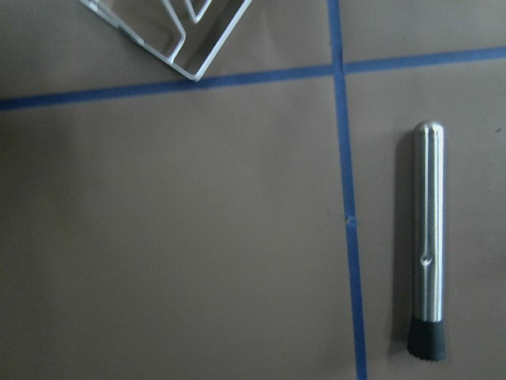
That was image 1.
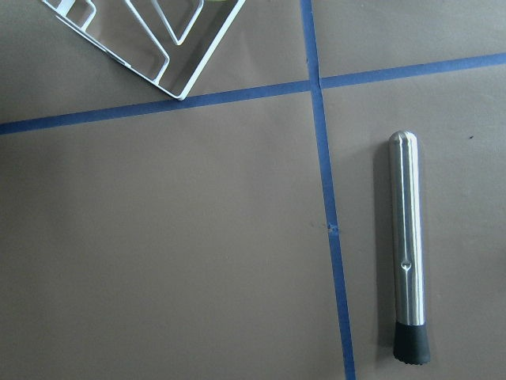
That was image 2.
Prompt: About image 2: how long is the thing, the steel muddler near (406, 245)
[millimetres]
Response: 207 mm

